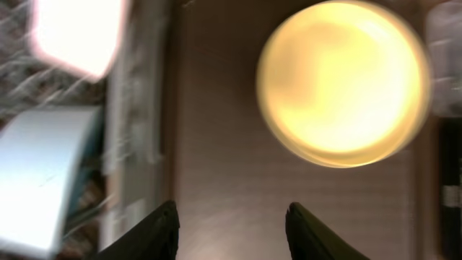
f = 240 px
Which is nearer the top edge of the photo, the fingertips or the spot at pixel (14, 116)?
the spot at pixel (14, 116)
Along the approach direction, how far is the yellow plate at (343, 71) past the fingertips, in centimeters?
20.5
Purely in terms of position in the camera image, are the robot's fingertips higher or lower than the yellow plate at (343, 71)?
lower
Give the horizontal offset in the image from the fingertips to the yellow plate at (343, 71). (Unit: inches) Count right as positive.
5.1
